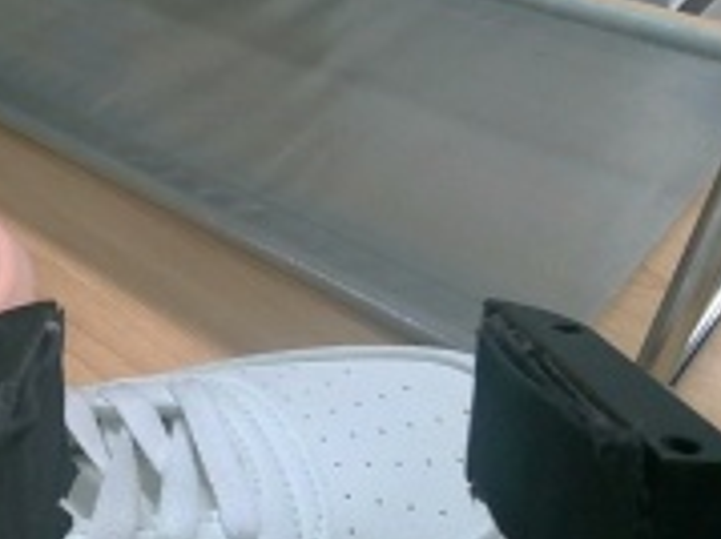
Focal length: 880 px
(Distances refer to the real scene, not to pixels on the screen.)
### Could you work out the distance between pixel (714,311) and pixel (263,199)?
0.168 meters.

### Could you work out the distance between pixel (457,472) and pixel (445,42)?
0.310 meters.

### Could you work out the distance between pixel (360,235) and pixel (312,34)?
0.166 meters.

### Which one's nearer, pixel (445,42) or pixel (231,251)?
Pixel (231,251).

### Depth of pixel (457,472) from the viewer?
0.199 meters.

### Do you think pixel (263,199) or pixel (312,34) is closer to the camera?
Pixel (263,199).

